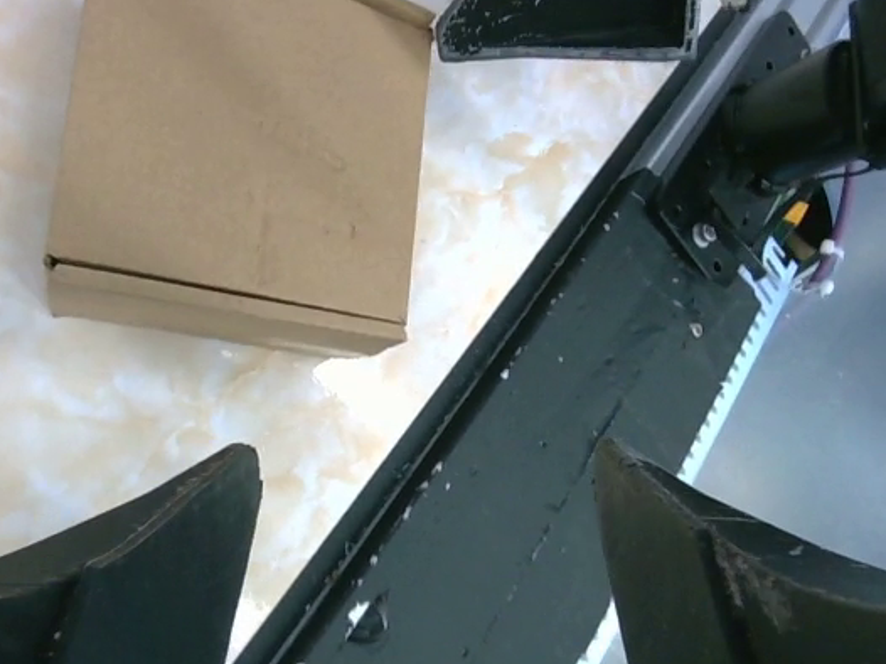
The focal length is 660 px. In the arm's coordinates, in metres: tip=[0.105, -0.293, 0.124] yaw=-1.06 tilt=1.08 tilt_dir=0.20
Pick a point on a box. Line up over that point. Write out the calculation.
Box: pixel (236, 187)
Where the gripper would land: (279, 458)
Offset right in the image ≈ -0.034 m
Offset up in the image ≈ 0.074 m
Image right, in the arm's axes = (cos(yaw), sin(yaw)) = (cos(-1.06), sin(-1.06)) = (0.489, -0.872)
Image up, in the arm's axes = (-sin(yaw), cos(yaw)) = (0.872, 0.489)
Move = offset right × image right + offset up × image up = -0.034 × (0.489, -0.872) + 0.074 × (0.872, 0.489) = (0.048, 0.066) m
Goal = tip + move = (0.105, -0.293) + (0.048, 0.066) = (0.153, -0.227) m
Distance to move = √(0.048² + 0.066²) = 0.082 m
Lined up to begin with (within 0.02 m)? 0.082 ≥ 0.02, so no
